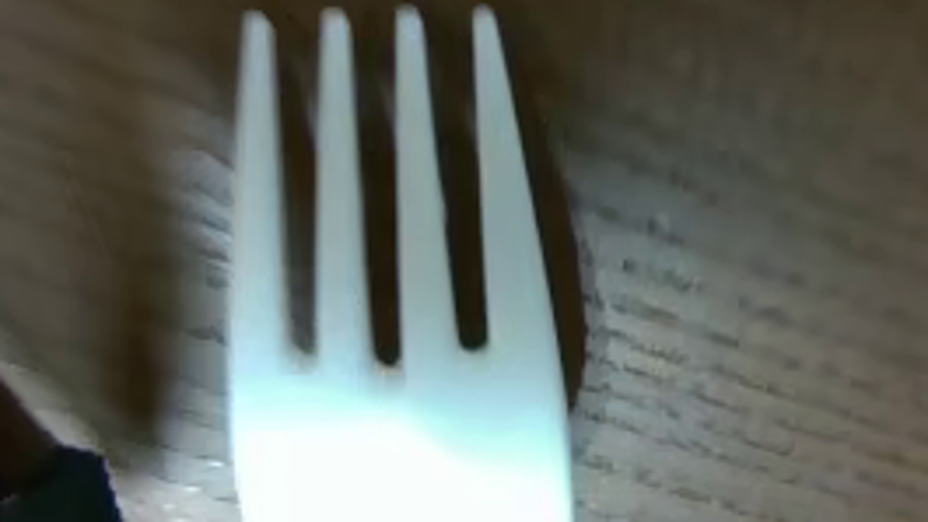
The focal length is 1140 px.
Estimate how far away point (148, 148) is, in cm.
8.5
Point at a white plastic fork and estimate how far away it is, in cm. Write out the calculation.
Pixel: (404, 460)
Edge pixels: (233, 383), (558, 368)
Apparent size = √((558 - 233)² + (383 - 368)²) = 325 px
Actual size ≈ 2.4 cm
Distance from the camera = focal length · actual size / apparent size = 1140 · 2.4 / 325 = 8.4 cm
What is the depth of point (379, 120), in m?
0.084
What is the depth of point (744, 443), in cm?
10.1
